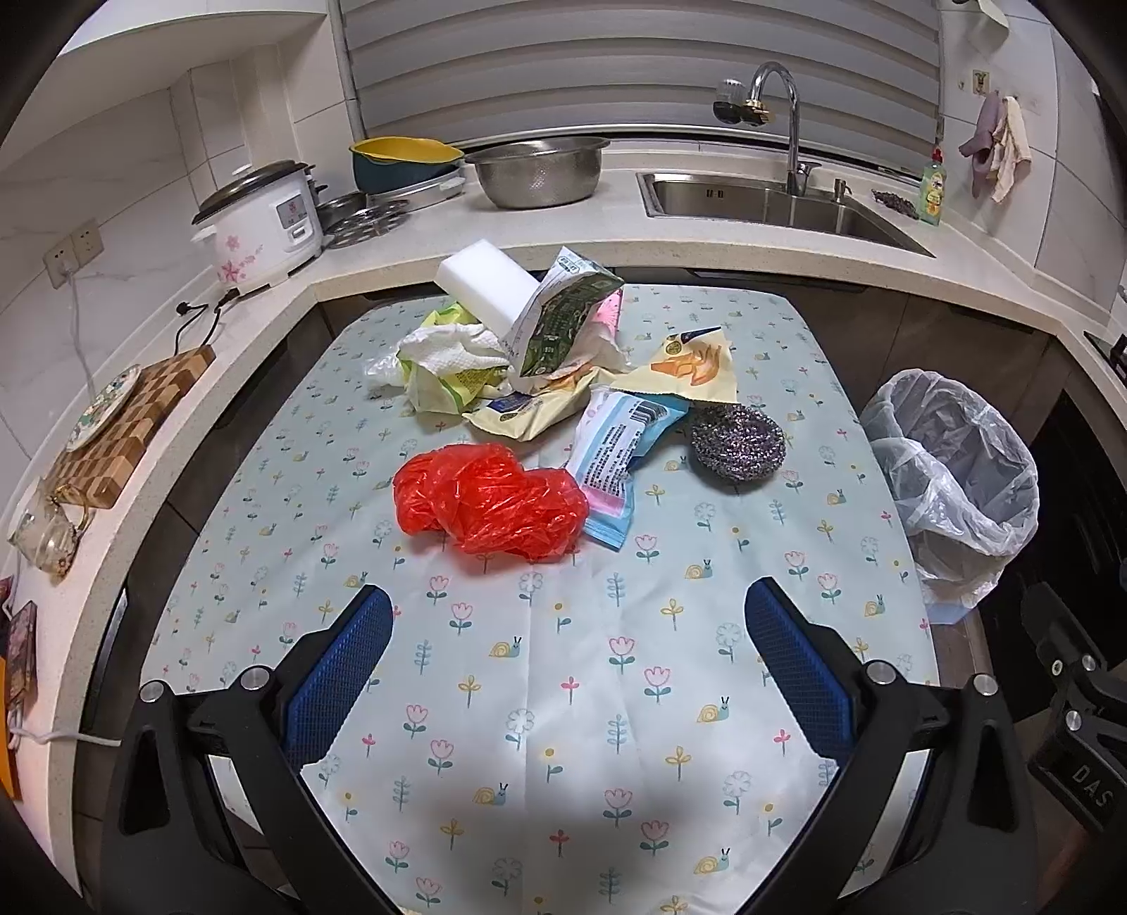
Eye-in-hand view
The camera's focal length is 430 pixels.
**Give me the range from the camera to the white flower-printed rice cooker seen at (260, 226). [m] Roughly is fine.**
Its depth is about 0.55 meters.

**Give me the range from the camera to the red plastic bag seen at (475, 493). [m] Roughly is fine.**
Its depth is about 0.26 meters.

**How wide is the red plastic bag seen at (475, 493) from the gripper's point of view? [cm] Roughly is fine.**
About 7 centimeters.

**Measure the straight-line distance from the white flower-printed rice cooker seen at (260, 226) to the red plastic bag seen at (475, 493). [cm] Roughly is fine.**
That's roughly 71 centimeters.

